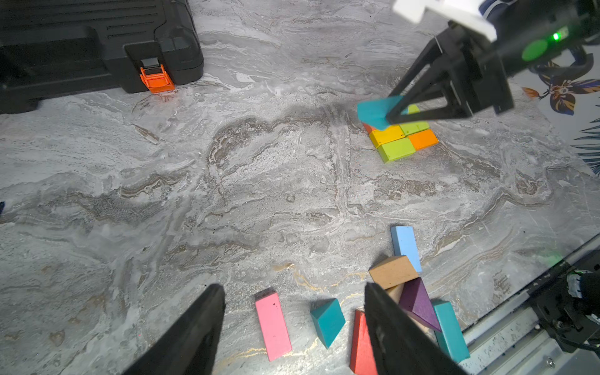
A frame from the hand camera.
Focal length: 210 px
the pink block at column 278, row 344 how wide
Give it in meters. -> 0.029 m
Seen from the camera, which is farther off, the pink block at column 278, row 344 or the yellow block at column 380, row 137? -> the yellow block
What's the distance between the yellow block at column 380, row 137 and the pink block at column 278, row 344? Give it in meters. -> 0.329 m
